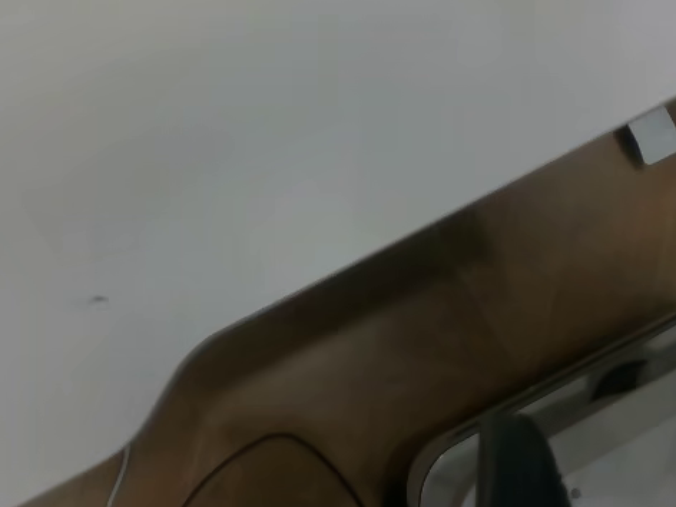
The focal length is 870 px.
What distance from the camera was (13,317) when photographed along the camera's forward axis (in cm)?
36.9

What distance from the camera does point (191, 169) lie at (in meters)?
0.379

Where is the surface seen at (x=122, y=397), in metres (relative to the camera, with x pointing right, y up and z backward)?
(-0.089, -0.059, -0.362)

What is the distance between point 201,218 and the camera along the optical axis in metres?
0.375

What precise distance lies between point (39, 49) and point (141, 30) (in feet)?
0.147

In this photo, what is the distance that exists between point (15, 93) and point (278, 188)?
0.122 metres

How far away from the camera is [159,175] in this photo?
1.242 ft

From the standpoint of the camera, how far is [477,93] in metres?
0.382

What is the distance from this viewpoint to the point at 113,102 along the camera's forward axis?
0.385 meters

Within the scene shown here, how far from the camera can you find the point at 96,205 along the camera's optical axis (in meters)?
0.377

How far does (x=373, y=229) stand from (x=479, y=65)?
0.086 metres

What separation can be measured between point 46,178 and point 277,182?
0.098 m

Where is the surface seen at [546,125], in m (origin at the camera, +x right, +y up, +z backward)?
(0.089, 0.055, -0.377)

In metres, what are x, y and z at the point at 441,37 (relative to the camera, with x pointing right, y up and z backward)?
(0.045, 0.095, -0.388)

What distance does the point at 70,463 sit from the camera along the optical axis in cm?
35.8

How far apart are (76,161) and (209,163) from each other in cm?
5.7

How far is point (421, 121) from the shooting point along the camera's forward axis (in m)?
0.381

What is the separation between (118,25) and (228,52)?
0.050 meters
